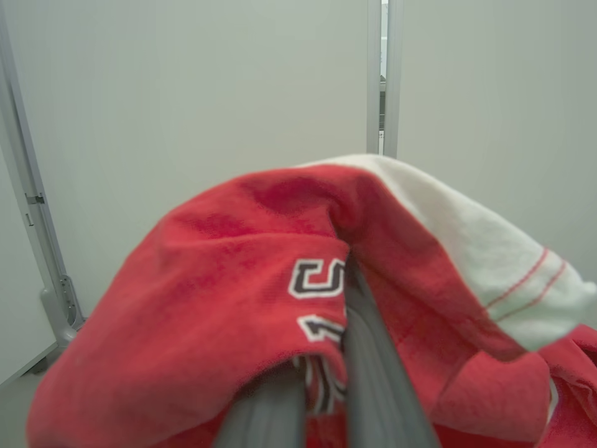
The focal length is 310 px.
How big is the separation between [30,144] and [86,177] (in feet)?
0.545

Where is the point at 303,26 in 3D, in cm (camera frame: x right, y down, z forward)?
(1.3, -48.2, 73.0)

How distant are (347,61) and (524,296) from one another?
79.6cm

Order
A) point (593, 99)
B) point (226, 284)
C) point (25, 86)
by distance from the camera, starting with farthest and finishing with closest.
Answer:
point (25, 86) → point (593, 99) → point (226, 284)

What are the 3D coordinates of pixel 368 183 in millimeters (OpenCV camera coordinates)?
(20, -12, 87)

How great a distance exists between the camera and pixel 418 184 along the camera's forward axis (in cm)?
8.9

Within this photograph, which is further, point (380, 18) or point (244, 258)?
point (380, 18)

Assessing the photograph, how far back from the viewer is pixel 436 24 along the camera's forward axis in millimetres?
709

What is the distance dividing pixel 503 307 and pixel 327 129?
0.769m

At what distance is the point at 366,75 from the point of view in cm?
75.6

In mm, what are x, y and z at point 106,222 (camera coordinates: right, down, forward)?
(-572, -5, 923)

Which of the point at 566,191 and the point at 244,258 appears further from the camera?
the point at 566,191

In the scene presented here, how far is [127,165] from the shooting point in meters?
0.861

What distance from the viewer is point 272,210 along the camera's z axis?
0.086 m

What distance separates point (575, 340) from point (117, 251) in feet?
3.482

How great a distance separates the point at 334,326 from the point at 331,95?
2.599 feet

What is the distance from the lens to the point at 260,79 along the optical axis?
0.773 meters

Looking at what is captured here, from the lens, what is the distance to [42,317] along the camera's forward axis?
2.833 ft

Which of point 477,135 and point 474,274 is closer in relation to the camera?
point 474,274

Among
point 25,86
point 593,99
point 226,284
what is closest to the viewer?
point 226,284

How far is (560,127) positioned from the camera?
0.734m

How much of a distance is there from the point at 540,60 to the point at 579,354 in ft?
2.592

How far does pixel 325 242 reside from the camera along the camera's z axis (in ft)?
0.271
